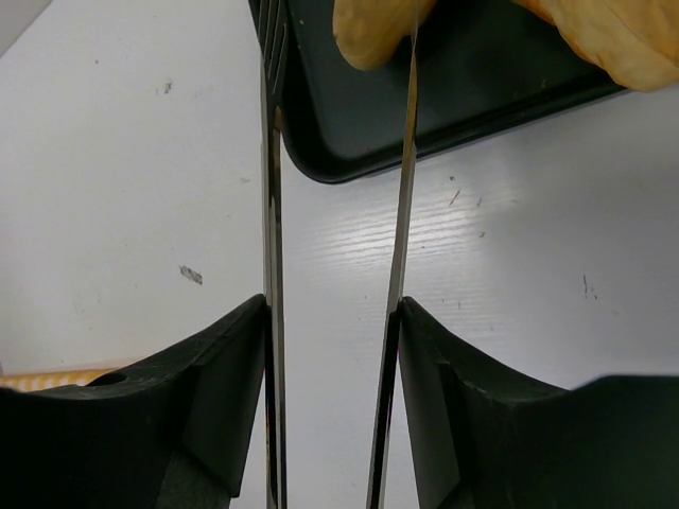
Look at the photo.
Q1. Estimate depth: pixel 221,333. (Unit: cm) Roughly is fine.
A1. 10 cm

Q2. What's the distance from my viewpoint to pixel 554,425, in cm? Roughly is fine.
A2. 4 cm

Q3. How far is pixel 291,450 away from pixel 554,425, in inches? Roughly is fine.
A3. 14 in

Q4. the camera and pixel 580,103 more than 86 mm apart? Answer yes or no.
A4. yes

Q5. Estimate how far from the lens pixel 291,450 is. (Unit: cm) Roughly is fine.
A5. 35 cm

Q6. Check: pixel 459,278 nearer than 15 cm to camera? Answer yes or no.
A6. no

